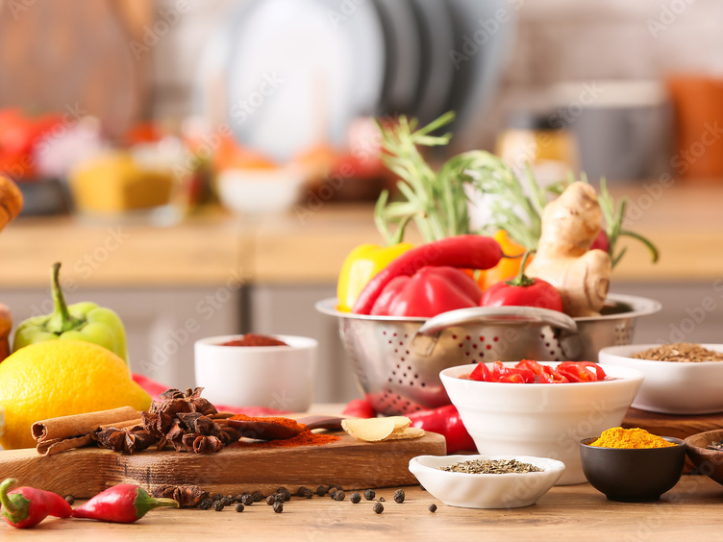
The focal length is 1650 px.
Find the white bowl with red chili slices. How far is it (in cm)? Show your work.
Location: (540, 408)
Opposite edges: (458, 408), (629, 406)
Size in the image = sqrt((629 - 458)^2 + (408 - 406)^2) = 171 px
True size ≈ 9.2 cm
Distance = focal length * true size / size in the image = 1650 * 9.2 / 171 = 88.8 cm
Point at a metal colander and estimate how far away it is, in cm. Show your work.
Location: (469, 338)
Opposite edges: (351, 361), (660, 307)
Size in the image = sqrt((660 - 351)^2 + (361 - 307)^2) = 314 px
True size ≈ 18.6 cm
Distance = focal length * true size / size in the image = 1650 * 18.6 / 314 = 97.7 cm
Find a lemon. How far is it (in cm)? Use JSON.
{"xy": [59, 386], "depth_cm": 94.8}
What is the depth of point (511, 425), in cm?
89.2
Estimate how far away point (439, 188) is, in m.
1.086
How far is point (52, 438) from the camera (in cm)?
89.6
